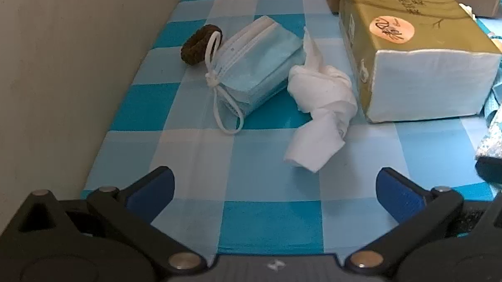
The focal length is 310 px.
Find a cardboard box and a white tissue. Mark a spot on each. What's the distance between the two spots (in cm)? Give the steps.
Cardboard box: at (423, 60), depth ≈ 17.5 cm
White tissue: at (321, 90), depth ≈ 19.4 cm
Gap in the image plane ≈ 6.5 cm
Depth gap = 19.4 − 17.5 = 1.9 cm
Straight-line distance = √(gap in the image plane² + depth gap²) = √(6.5² + 1.9²) = 6.8 cm
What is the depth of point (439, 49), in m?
0.171
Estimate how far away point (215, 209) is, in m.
0.170
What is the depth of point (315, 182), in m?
0.179
